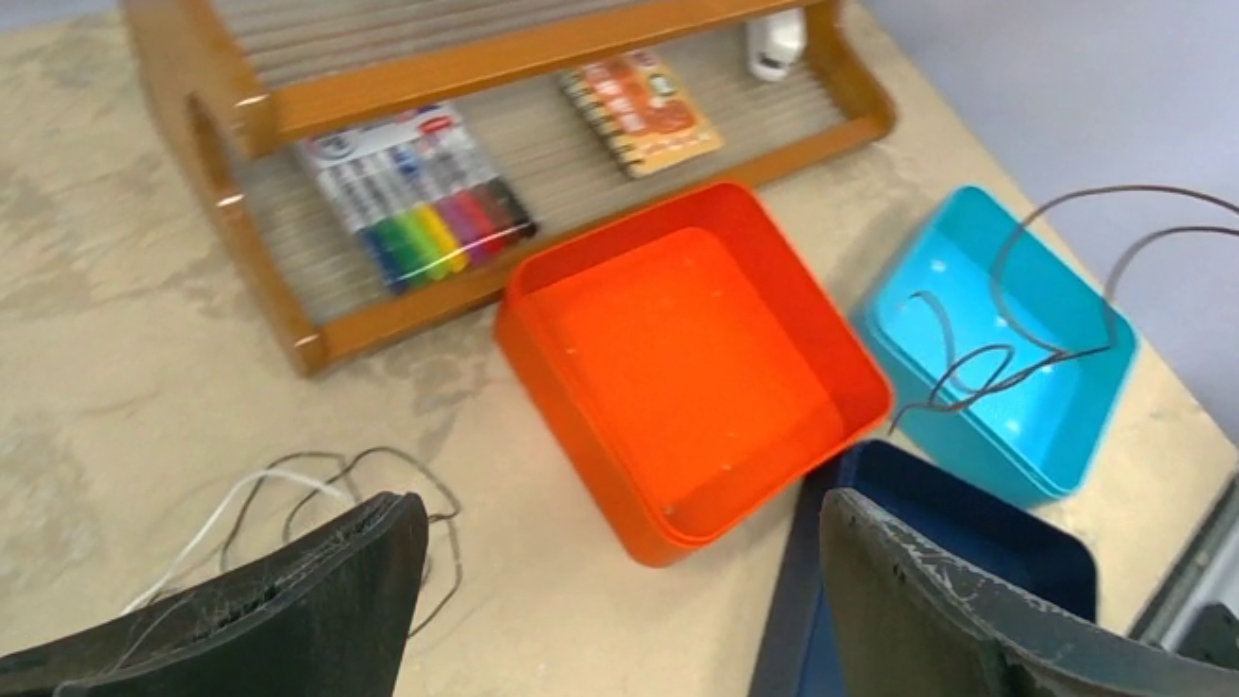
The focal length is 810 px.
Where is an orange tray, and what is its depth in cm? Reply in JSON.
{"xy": [697, 373], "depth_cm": 52.6}
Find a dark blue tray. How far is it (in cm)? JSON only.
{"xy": [992, 533], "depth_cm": 53.4}
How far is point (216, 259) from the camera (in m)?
0.444
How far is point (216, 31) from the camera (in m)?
0.302
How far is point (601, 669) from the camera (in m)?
0.432
